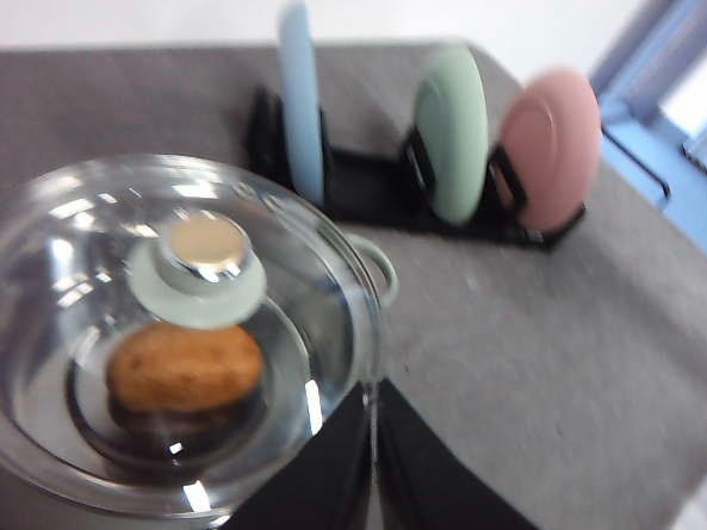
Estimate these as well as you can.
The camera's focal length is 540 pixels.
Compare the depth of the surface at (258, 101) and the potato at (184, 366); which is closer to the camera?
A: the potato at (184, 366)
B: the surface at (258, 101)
A

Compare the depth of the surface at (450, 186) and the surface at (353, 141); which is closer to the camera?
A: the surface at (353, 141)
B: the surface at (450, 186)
B

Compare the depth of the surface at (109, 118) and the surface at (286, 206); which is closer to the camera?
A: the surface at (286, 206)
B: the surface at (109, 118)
A

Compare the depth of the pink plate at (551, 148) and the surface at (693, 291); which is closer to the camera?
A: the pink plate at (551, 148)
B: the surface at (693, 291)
A

